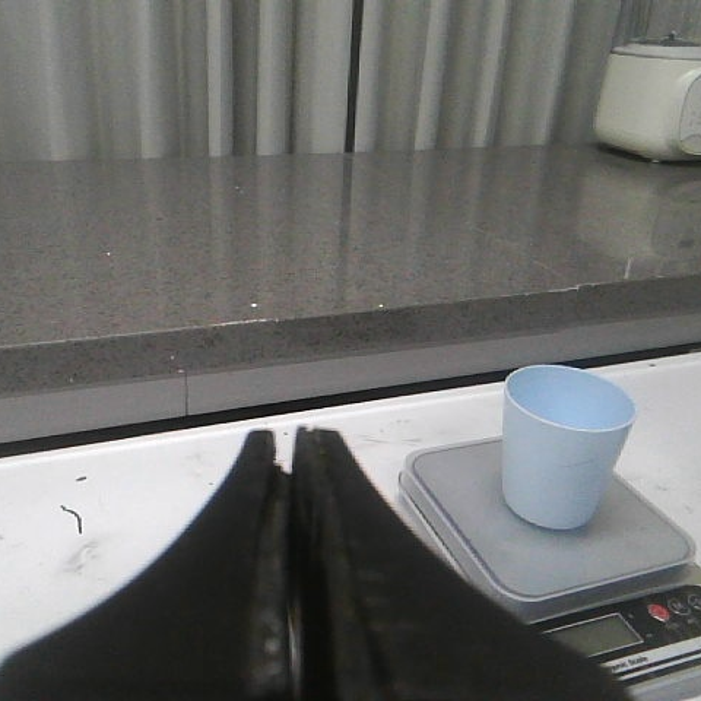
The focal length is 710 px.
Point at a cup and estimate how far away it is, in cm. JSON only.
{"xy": [567, 460], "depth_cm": 41.8}
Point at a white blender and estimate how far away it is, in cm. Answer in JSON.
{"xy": [684, 89], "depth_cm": 111.4}
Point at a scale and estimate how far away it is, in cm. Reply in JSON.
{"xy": [587, 562], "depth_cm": 42.9}
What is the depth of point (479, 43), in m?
1.244
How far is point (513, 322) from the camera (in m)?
0.669
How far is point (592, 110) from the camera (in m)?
1.369
